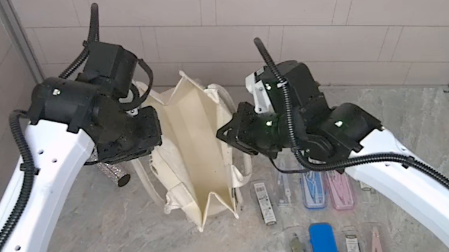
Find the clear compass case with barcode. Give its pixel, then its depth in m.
(355, 246), 0.903 m
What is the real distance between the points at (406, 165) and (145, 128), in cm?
36.9
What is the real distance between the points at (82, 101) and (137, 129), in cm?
15.3
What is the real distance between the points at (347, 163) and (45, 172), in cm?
34.4
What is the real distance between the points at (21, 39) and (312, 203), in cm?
81.2
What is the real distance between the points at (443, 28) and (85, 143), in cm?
96.0
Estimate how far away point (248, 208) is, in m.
0.97
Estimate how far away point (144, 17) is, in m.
1.07
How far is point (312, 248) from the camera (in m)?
0.92
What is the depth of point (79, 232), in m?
0.94
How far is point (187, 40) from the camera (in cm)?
113.3
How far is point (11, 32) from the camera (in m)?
1.06
